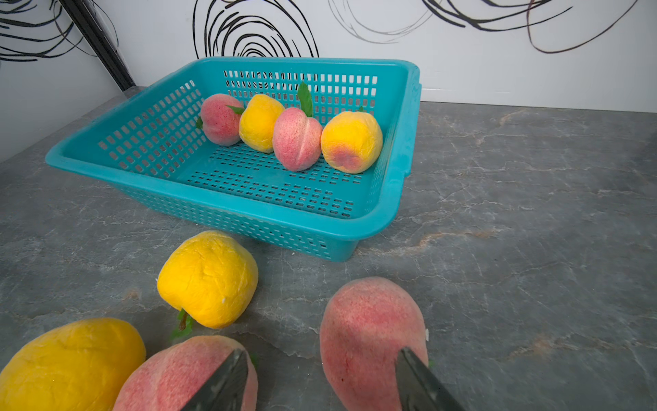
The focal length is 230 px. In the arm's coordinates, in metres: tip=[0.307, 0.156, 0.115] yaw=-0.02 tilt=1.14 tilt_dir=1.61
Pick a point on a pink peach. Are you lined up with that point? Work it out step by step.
Pink peach: pixel (297, 129)
Going straight down, the gripper lands at: (341, 357)
Error right in the image: about -0.044 m
Error up in the image: about 0.225 m
Image right, in the arm's axes = (cos(yaw), sin(yaw)) = (cos(-0.02), sin(-0.02)) = (1.000, -0.020)
Image up, in the arm's axes = (-sin(yaw), cos(yaw)) = (0.020, 1.000)
Move = error right * image right + error up * image up = -0.044 * (1.000, -0.020) + 0.225 * (0.020, 1.000) = (-0.039, 0.226) m
Goal = tip + move = (0.307, 0.156) + (-0.039, 0.226) = (0.268, 0.382) m
Length of the move = sqrt((-0.039)^2 + 0.226^2) = 0.229 m
Lined up (within 0.02 m)? 0.229 >= 0.02, so no
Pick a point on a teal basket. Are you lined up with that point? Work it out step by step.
Teal basket: pixel (174, 166)
Going straight down, the gripper lands at: (341, 357)
Error right in the image: about -0.243 m
Error up in the image: about 0.237 m
Image right, in the arm's axes = (cos(yaw), sin(yaw)) = (cos(-0.02), sin(-0.02)) = (1.000, -0.020)
Image up, in the arm's axes = (-sin(yaw), cos(yaw)) = (0.020, 1.000)
Move = error right * image right + error up * image up = -0.243 * (1.000, -0.020) + 0.237 * (0.020, 1.000) = (-0.238, 0.242) m
Goal = tip + move = (0.307, 0.156) + (-0.238, 0.242) = (0.069, 0.398) m
Length of the move = sqrt((-0.238)^2 + 0.242^2) = 0.339 m
Lined up (within 0.02 m)? 0.339 >= 0.02, so no
